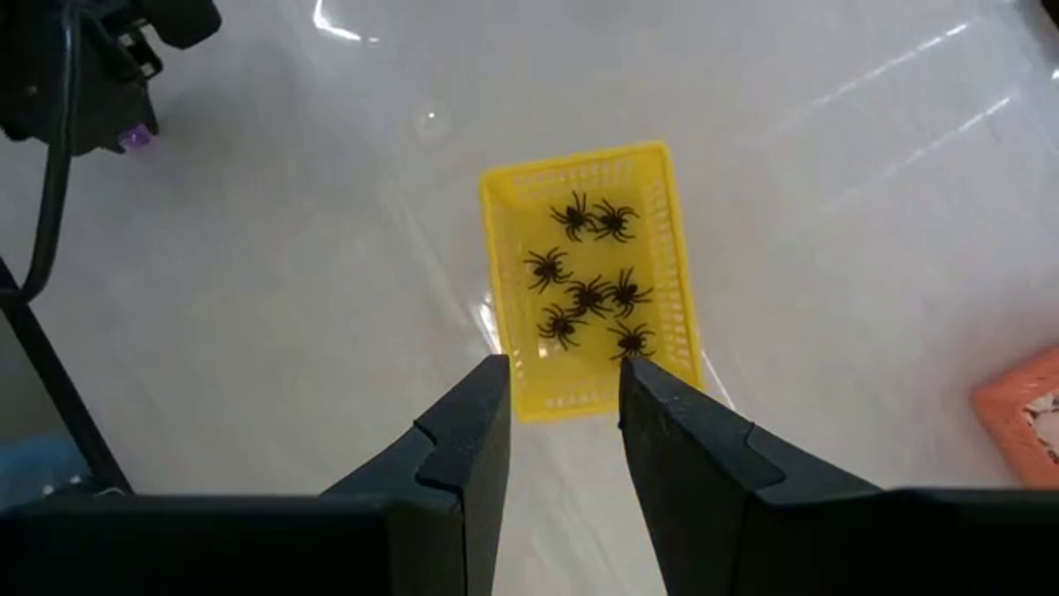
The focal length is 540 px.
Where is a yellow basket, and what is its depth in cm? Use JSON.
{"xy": [589, 272], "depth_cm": 36.7}
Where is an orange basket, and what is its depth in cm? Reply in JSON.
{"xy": [1025, 406], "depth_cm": 32.8}
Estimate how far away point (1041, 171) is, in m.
0.347
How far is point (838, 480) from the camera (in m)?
0.062
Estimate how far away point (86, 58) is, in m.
0.275
